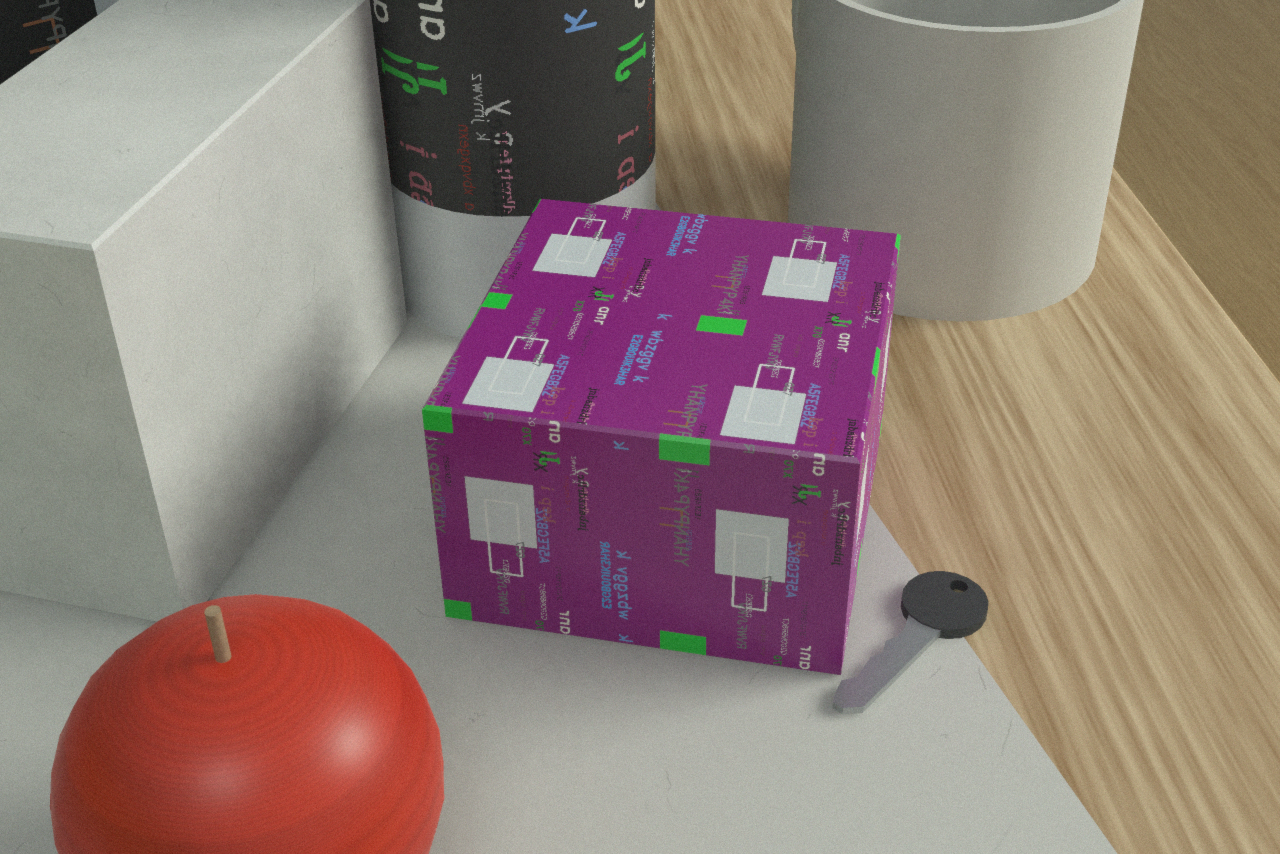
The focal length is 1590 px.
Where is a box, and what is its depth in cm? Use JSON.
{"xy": [666, 432], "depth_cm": 30.5}
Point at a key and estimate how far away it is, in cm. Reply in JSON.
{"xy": [920, 631], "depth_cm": 33.9}
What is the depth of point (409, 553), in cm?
36.5
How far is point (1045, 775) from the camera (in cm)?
31.0
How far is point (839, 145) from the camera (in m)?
0.428
